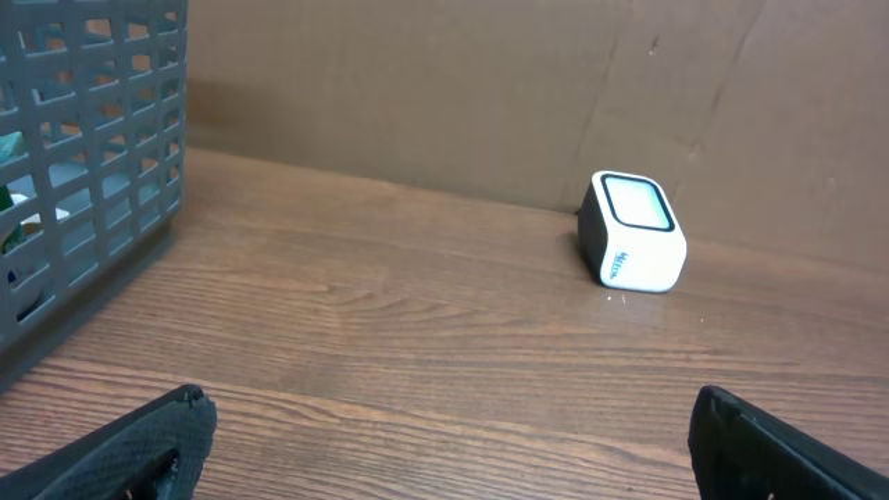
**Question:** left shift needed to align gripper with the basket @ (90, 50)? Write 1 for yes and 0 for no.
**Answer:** 1

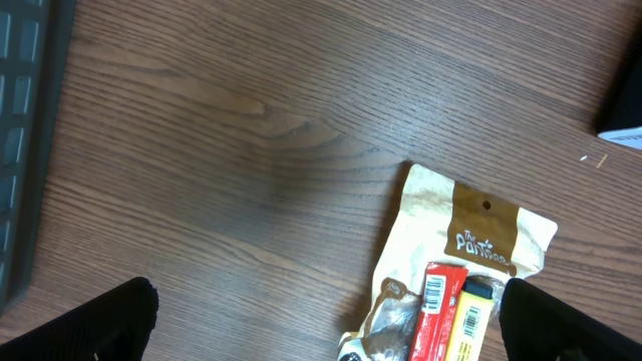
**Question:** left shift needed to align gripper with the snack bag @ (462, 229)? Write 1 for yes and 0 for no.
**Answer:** 0

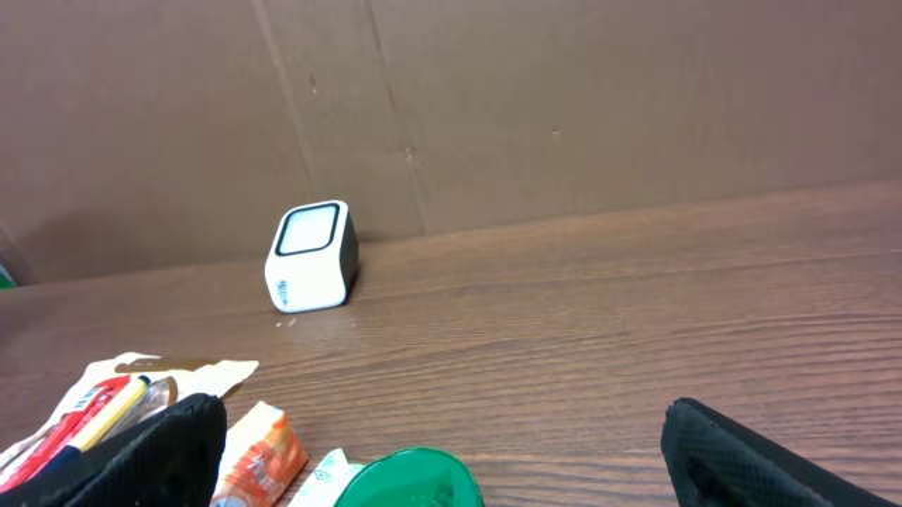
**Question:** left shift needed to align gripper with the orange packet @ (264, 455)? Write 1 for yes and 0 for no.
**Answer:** 1

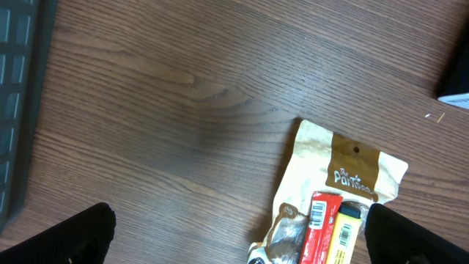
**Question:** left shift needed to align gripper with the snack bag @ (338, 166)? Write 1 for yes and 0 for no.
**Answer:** 0

